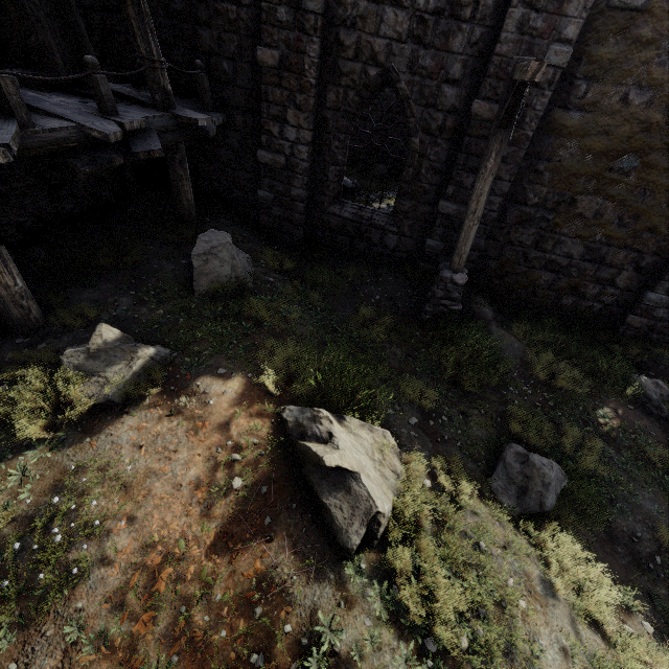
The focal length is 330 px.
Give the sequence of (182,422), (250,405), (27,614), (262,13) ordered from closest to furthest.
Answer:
(27,614), (182,422), (250,405), (262,13)

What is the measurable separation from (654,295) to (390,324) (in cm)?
639

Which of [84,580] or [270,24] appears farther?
[270,24]

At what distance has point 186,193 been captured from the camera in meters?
7.93

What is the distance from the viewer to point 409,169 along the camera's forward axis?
8094mm

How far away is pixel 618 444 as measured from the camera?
6344mm

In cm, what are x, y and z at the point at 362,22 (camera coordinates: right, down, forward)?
(56, -626, 671)

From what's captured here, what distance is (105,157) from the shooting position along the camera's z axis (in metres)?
5.55

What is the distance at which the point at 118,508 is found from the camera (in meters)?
3.54

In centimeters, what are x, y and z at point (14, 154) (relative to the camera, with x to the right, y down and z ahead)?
(-379, -213, 396)

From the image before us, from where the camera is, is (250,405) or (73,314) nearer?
(250,405)

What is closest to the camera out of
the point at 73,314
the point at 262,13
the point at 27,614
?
the point at 27,614

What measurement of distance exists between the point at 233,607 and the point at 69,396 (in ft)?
10.2

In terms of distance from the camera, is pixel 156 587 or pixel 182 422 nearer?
pixel 156 587

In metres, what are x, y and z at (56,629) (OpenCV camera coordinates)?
(-2.40, 2.55, 2.89)

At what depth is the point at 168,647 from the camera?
113 inches

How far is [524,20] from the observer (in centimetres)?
592

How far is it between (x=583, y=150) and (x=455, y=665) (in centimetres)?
891

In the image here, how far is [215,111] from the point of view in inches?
317

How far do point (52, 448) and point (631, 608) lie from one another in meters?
7.21

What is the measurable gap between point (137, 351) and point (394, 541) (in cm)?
411

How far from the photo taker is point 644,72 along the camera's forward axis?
611cm

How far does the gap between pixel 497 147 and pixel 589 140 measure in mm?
2790
